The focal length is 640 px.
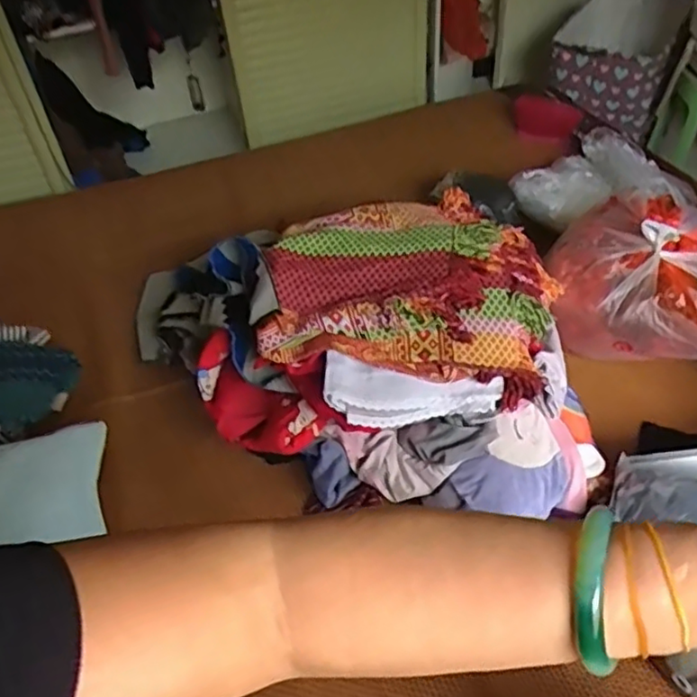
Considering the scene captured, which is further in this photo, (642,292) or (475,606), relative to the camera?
(642,292)

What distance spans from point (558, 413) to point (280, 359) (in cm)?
44.7

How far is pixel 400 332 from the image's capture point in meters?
0.96

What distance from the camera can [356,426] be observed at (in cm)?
94.1

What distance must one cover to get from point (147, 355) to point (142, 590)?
116.0 centimetres

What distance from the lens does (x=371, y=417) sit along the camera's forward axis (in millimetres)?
939

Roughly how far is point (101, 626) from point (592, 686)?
802 millimetres

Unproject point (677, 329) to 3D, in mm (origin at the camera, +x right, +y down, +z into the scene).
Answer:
(558, -33, 1090)

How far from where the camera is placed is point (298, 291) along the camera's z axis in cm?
102.7

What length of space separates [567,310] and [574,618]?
3.226ft

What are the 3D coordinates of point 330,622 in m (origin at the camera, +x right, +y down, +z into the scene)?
(-0.008, 0.119, 0.279)

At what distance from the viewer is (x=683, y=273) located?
1100 mm

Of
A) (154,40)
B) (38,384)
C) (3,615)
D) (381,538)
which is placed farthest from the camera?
(154,40)

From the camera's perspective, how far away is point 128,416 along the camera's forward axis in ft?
4.30

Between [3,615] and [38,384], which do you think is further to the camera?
[38,384]

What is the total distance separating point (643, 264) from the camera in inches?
44.02

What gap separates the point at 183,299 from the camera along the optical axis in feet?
4.48

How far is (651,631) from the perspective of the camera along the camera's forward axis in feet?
0.88

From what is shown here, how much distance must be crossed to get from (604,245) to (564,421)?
36.0 cm

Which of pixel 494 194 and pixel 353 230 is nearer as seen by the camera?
pixel 353 230

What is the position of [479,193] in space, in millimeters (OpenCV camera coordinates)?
(309, -366, 1515)

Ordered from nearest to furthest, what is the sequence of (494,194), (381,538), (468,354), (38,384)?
1. (381,538)
2. (468,354)
3. (38,384)
4. (494,194)

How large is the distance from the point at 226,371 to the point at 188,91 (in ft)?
6.51
